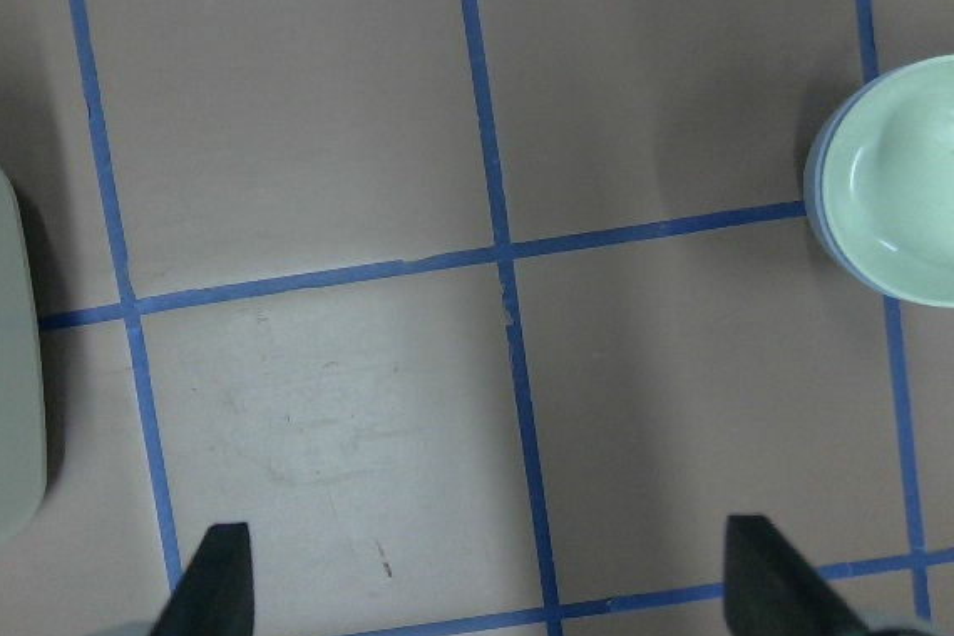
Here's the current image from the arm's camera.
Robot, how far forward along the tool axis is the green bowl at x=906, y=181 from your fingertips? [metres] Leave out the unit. 0.324
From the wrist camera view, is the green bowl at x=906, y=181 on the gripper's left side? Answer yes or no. No.
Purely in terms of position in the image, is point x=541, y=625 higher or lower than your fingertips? Lower.
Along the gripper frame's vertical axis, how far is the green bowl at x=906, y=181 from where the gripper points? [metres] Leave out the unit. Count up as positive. 0.068
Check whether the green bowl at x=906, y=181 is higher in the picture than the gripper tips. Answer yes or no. Yes.
